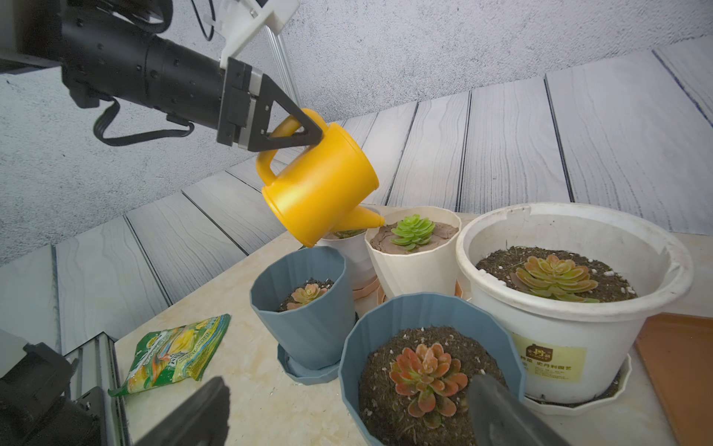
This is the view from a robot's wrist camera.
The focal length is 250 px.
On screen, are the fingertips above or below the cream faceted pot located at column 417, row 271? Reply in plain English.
In the photo, the fingertips are below the cream faceted pot located at column 417, row 271.
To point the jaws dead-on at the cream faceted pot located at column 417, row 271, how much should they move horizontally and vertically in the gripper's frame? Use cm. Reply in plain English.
It's 7.9 cm right and 8.5 cm down.
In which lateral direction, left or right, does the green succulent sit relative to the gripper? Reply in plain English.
Hmm, right.
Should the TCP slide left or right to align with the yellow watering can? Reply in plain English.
Left.
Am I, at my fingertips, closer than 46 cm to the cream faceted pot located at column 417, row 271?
yep
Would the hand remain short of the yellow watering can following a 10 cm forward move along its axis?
yep
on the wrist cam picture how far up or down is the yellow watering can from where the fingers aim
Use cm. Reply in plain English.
Offset is 1.3 cm up.
